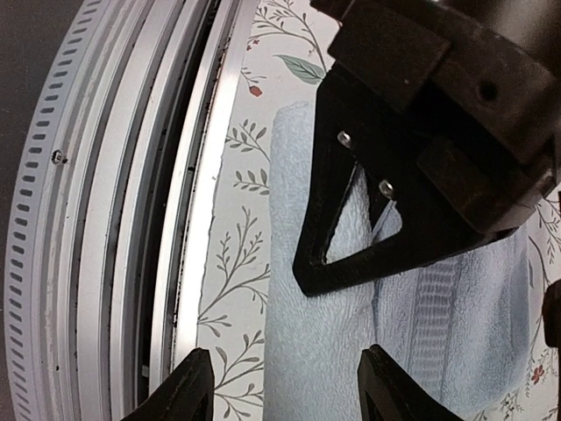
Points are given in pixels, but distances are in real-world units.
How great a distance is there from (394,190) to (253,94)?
0.127 meters

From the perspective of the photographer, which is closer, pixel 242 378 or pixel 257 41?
pixel 242 378

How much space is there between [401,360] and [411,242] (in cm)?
10.2

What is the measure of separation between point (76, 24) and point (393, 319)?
0.327 m

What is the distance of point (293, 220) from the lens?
122mm

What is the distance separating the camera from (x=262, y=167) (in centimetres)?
16.4

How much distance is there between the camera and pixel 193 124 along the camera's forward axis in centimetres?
18.0

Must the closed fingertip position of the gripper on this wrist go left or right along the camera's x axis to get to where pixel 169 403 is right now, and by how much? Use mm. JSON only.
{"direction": "left", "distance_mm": 29}

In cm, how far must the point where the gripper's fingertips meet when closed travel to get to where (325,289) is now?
2.9

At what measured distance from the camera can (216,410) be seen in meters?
0.148

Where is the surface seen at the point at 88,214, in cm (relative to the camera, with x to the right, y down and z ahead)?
(-12.6, 0.4, 16.6)

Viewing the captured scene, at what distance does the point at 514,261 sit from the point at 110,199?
250mm

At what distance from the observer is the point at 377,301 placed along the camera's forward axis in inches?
5.05

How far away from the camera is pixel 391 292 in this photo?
13.2 cm

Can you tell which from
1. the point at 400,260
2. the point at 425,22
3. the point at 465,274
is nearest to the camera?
the point at 425,22

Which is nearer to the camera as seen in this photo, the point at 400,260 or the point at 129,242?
the point at 400,260

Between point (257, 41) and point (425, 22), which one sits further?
point (257, 41)

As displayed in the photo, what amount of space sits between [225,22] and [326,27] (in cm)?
7.0

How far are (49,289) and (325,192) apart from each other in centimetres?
19.7

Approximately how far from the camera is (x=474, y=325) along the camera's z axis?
13.0cm

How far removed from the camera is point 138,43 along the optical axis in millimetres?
180

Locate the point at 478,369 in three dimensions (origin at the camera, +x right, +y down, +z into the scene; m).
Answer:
(0.110, 0.090, 0.125)

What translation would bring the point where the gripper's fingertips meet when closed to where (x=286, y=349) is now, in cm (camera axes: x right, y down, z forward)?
(0.0, 0.5, 1.9)

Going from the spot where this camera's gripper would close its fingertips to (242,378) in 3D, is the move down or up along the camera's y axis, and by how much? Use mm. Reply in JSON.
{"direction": "down", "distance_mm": 44}

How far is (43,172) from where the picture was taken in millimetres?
170

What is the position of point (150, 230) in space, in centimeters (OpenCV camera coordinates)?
(-8.1, 1.4, 17.2)

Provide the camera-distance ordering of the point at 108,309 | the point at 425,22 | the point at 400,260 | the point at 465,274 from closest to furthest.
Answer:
1. the point at 425,22
2. the point at 400,260
3. the point at 465,274
4. the point at 108,309
